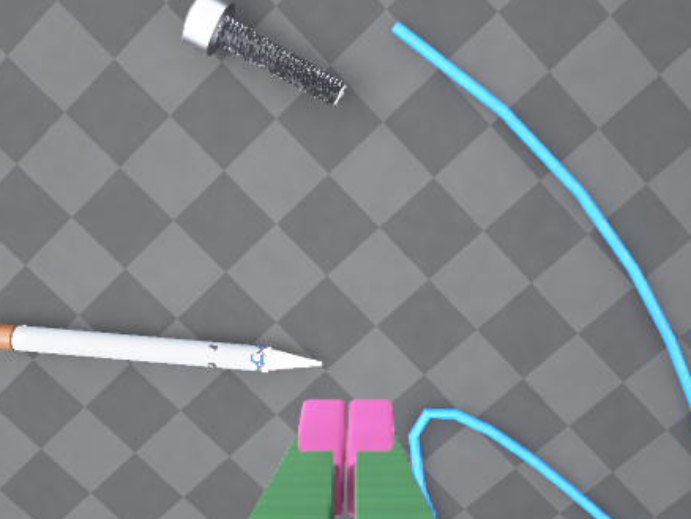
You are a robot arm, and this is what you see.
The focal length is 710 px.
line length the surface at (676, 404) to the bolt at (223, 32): 21 centimetres
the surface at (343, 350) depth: 27 centimetres
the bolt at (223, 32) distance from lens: 23 centimetres
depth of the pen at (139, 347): 26 centimetres
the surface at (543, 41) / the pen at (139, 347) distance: 18 centimetres
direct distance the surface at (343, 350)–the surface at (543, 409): 8 centimetres
